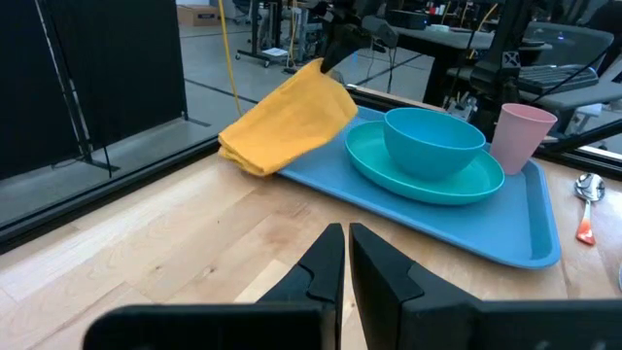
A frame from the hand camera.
<question>narrower than 20 centimeters, the bowl @ (x=426, y=157)?
a) Yes b) No</question>
<answer>a</answer>
<question>Taking depth into account, what's the distance between the bowl @ (x=426, y=157) and the pink cup @ (x=526, y=122)?
a) 14 centimeters b) 20 centimeters</question>
<answer>b</answer>
<question>From the camera's point of view, is the tray @ (x=501, y=227) or the turquoise plate @ (x=476, y=183) farther away?
a) the turquoise plate b) the tray</question>
<answer>a</answer>
<question>Work out how far the pink cup @ (x=526, y=122) is from the camera's viewpoint.
a) 14 centimeters b) 7 centimeters c) 26 centimeters d) 49 centimeters</question>
<answer>d</answer>
